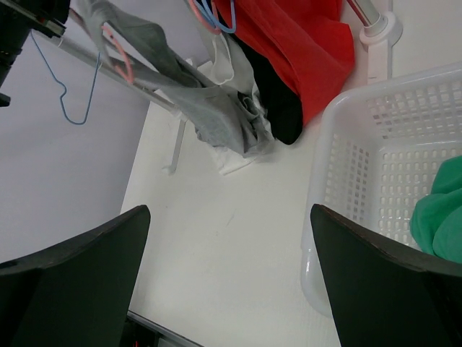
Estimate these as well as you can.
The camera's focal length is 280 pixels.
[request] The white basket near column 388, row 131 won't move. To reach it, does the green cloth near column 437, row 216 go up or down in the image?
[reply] up
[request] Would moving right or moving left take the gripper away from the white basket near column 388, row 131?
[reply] left
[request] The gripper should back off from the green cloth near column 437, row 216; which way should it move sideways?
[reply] left
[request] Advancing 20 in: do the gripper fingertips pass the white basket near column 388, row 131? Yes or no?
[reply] yes
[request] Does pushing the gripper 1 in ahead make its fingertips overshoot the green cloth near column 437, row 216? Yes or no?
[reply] no
